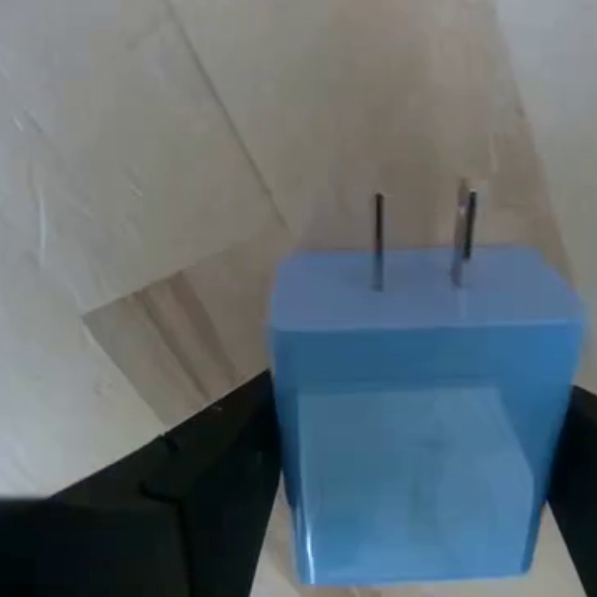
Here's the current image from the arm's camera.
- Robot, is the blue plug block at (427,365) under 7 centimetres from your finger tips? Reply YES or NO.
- YES
